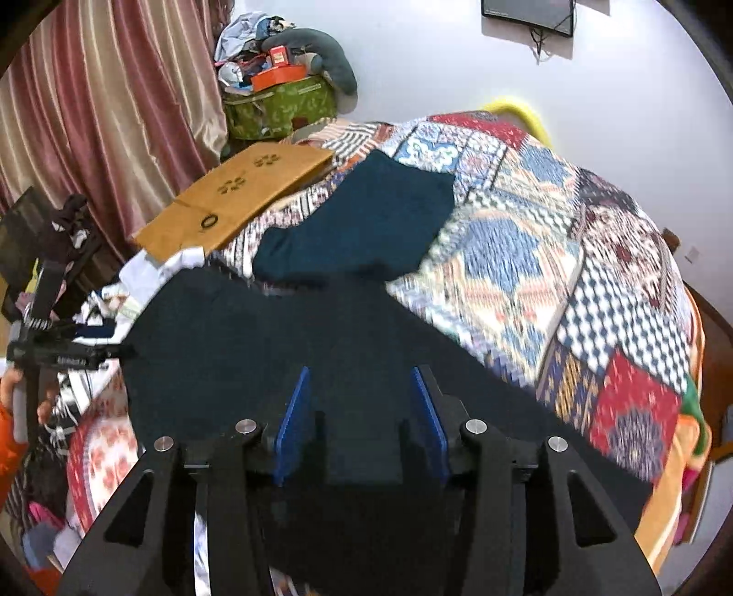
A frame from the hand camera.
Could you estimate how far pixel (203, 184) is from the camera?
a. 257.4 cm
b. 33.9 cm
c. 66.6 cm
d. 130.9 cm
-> c.
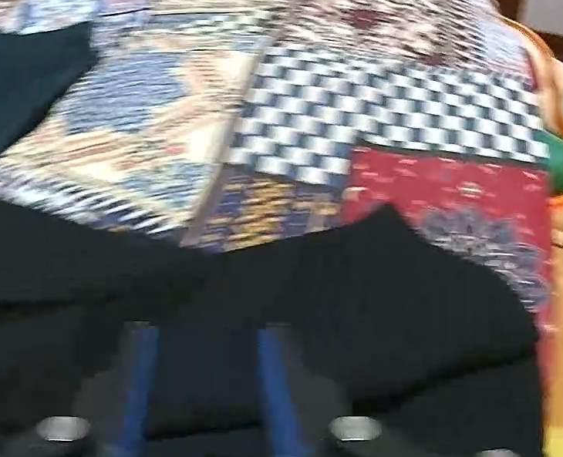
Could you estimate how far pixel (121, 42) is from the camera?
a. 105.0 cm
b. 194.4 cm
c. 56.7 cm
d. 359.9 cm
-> c.
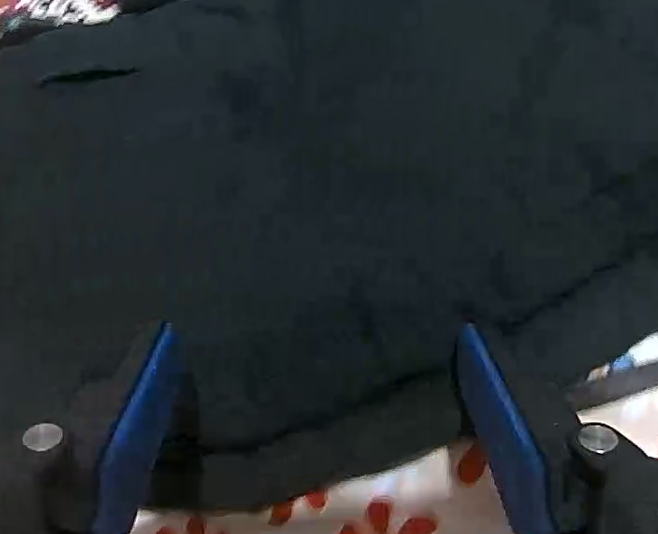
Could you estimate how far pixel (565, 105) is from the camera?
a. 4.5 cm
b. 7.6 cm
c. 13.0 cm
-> c.
